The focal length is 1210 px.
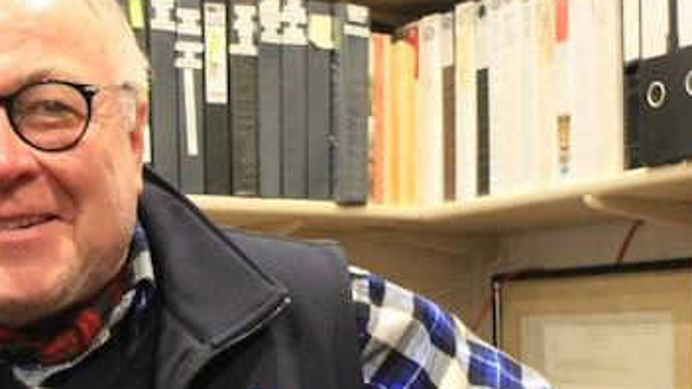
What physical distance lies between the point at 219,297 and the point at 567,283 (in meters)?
1.14

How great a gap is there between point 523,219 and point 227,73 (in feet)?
1.85

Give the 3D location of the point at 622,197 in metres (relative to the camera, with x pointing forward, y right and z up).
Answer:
(1.72, 0.40, 0.00)

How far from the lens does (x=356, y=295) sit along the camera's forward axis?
1.17 meters

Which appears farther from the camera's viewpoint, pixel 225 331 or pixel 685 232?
pixel 685 232

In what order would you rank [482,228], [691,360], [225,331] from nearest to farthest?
[225,331] → [691,360] → [482,228]

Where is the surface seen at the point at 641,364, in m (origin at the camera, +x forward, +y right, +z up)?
(1.97, 0.49, -0.28)

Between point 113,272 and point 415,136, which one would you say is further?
point 415,136

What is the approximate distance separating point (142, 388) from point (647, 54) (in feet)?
2.86

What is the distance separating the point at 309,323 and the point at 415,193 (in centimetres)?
101

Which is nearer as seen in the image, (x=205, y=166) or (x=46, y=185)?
(x=46, y=185)

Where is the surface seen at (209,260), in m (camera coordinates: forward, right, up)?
(1.16, -0.13, -0.06)

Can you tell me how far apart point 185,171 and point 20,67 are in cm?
83

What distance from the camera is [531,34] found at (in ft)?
6.20

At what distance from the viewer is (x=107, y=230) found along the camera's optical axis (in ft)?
3.68

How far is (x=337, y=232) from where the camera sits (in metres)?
2.27

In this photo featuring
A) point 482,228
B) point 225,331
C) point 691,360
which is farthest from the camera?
point 482,228

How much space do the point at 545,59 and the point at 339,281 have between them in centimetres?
82

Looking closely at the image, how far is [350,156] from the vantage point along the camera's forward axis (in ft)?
6.70

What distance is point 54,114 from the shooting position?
3.66 ft

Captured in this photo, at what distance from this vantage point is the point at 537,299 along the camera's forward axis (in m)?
2.21

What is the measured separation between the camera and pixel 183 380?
1060 millimetres

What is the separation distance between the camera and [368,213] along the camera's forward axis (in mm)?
2046
